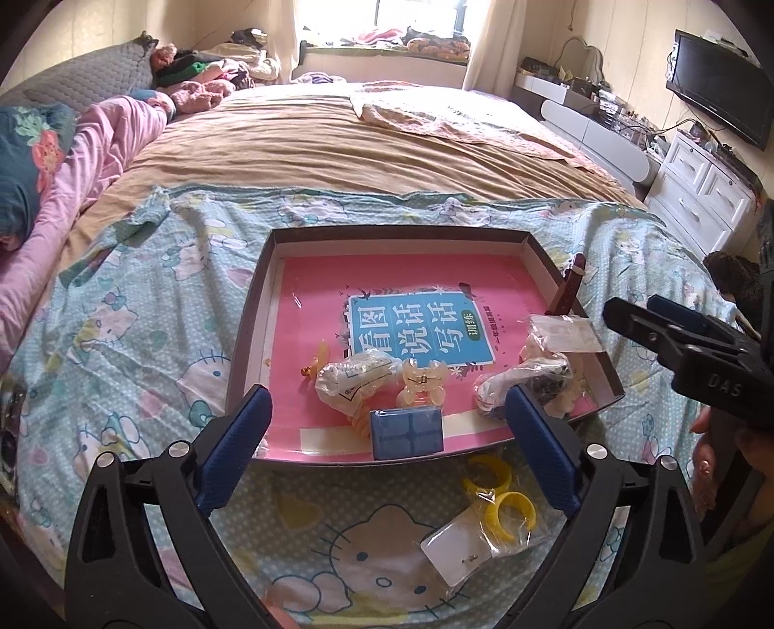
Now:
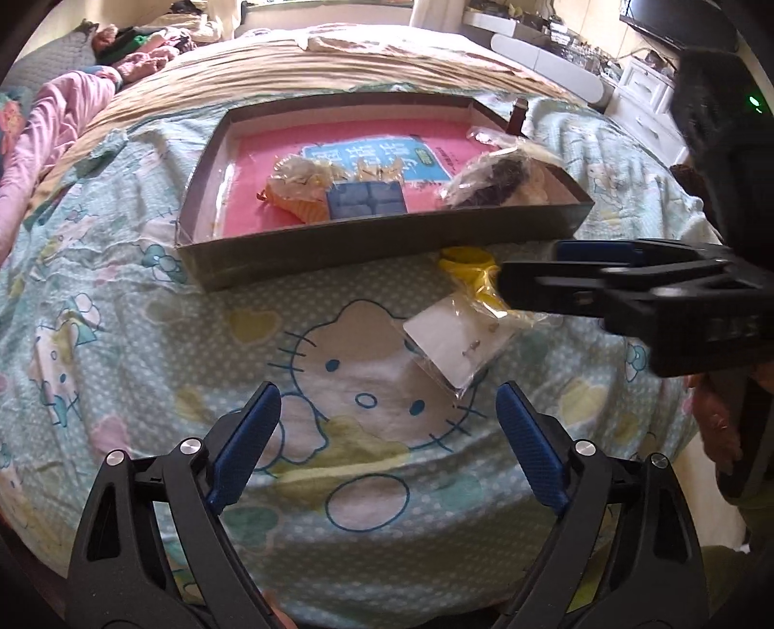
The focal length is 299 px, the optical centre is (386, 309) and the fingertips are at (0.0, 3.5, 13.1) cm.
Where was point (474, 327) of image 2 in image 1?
[476, 542]
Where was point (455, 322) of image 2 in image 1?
[463, 535]
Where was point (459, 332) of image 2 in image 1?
[464, 543]
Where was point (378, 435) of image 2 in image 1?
[388, 603]
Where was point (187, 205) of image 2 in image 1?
[234, 378]
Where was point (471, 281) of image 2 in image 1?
[484, 506]
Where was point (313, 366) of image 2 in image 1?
[347, 557]
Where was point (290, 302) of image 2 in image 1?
[330, 498]
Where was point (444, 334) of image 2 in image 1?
[451, 547]
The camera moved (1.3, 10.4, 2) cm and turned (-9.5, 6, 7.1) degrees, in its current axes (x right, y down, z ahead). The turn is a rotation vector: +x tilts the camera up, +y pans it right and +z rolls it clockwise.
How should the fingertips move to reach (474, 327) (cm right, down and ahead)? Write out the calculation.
Same point in image 1: (476, 542)
Lens distortion: too large to triangulate
Depth ≈ 14.4 cm
Right of the camera ≈ 4.4 cm
Down from the camera ≈ 0.9 cm
Offset = (right, down, depth) − fingertips = (4.4, 0.9, 14.4) − (0.0, 3.5, 13.1) = (4.4, -2.6, 1.3) cm
Between the fingers? no
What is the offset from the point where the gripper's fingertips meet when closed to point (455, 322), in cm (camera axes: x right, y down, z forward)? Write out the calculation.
Same point in image 1: (463, 535)
Lens distortion: too large to triangulate
Depth ≈ 14.5 cm
Right of the camera = (x − centre x) × depth ÷ focal length = (455 − 386) × 14.5 ÷ 299 = 3.3 cm
Down from the camera = (y − centre y) × depth ÷ focal length = (322 − 309) × 14.5 ÷ 299 = 0.6 cm
Offset = (right, down, depth) − fingertips = (3.3, 0.6, 14.5) − (0.0, 3.5, 13.1) = (3.3, -2.9, 1.4) cm
Between the fingers? no
